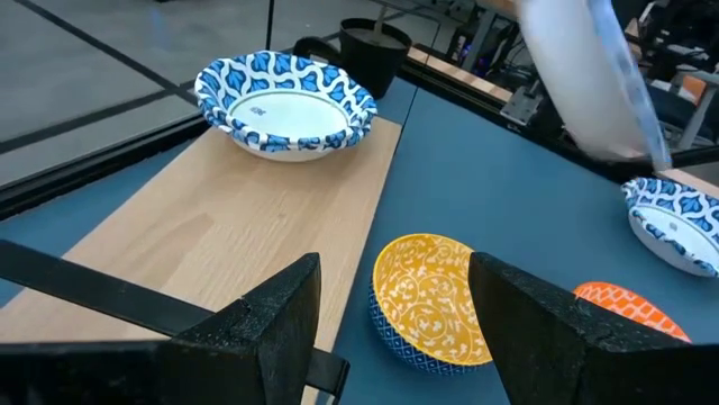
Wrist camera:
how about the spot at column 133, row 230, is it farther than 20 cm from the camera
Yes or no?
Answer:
yes
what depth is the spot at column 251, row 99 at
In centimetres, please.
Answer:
Around 41.2 cm.
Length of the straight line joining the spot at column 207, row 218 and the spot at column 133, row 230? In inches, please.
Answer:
approx 2.1 in
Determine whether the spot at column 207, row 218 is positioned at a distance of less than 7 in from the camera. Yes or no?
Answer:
no
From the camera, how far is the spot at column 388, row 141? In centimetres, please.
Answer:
The camera is 46.5 cm from the spot at column 388, row 141.
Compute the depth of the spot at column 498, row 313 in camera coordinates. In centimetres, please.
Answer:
8.8 cm, roughly.
